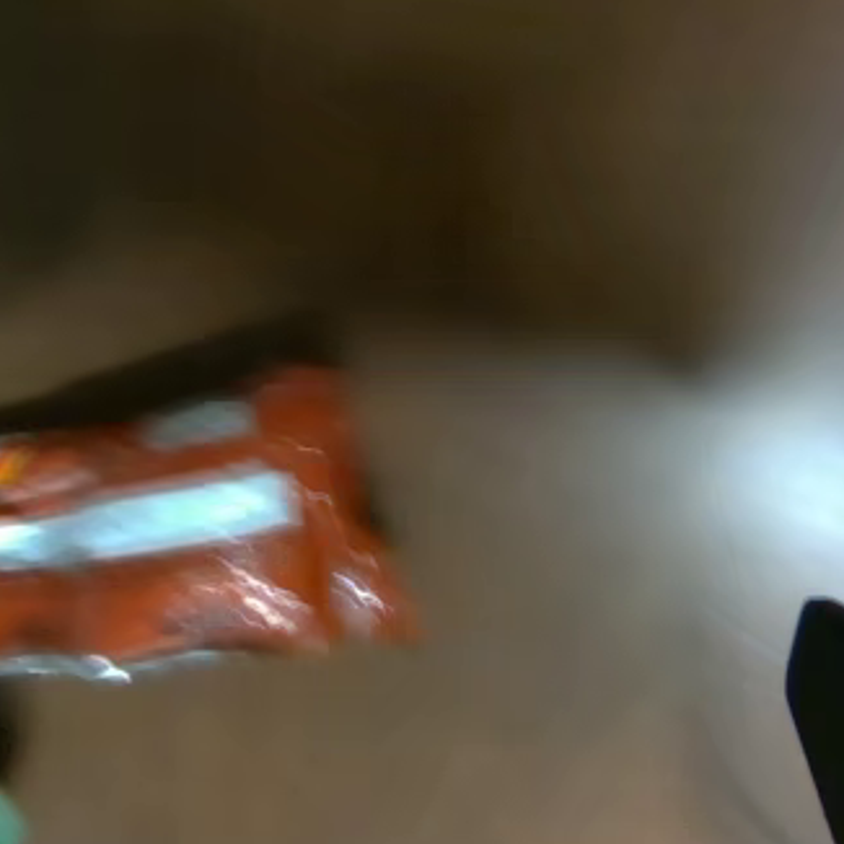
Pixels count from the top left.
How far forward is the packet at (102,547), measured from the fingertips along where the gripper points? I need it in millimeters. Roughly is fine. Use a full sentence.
Along the tool axis, the packet sits beyond the tool tip by 52 millimeters.

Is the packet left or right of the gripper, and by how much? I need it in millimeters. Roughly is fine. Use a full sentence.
Compared with the fingertips, the packet sits off to the side by 47 millimeters to the left.

